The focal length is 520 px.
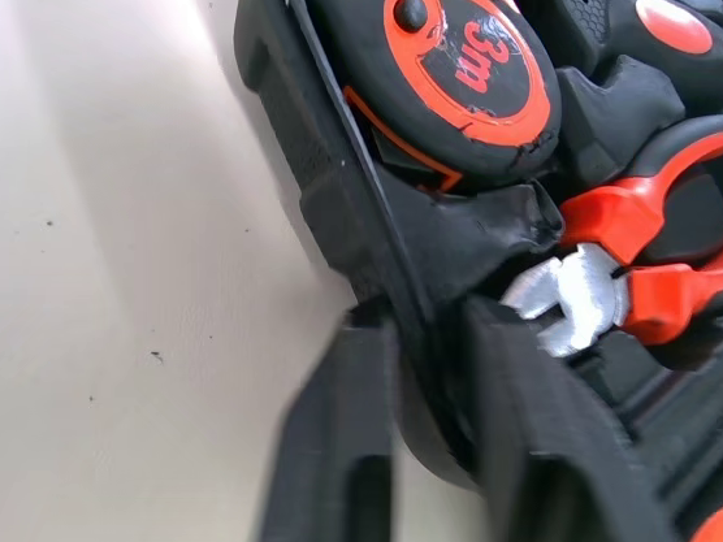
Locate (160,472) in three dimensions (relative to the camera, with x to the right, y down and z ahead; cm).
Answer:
(-3.6, 3.6, 9.2)

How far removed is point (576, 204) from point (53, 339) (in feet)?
0.371

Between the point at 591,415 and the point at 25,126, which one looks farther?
the point at 25,126

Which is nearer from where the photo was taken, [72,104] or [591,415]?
[591,415]

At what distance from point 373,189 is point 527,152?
0.042 meters

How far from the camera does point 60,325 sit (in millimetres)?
92

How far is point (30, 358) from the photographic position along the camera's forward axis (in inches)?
3.50

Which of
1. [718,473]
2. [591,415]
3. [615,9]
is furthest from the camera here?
[615,9]

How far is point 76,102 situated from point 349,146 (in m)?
0.057

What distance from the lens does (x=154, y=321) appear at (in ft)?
0.324

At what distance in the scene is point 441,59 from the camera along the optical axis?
10.4cm

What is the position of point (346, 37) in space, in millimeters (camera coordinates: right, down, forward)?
(-3, -43, 95)

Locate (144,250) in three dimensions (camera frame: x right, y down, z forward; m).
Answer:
(-0.042, -0.004, 0.102)

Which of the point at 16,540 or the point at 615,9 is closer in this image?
the point at 16,540

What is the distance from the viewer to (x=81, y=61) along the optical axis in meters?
0.106

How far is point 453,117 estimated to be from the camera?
10.3 cm

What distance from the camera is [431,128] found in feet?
0.336

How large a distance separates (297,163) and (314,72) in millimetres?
24

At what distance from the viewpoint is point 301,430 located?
0.065 meters

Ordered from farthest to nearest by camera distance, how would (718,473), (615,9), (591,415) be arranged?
(615,9)
(718,473)
(591,415)

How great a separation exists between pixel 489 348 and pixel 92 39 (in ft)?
0.326

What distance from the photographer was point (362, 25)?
9.6cm

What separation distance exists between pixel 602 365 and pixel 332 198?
65 mm
